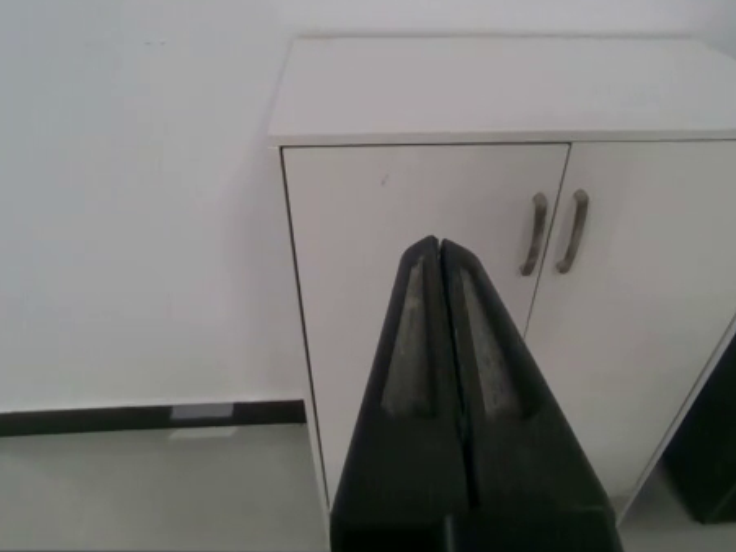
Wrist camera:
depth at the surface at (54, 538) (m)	0.850
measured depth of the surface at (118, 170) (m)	0.668
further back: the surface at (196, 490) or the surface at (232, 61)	surface at (196, 490)
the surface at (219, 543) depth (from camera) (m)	0.832
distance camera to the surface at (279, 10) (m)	0.555
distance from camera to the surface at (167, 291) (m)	0.795
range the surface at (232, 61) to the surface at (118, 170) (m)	0.206
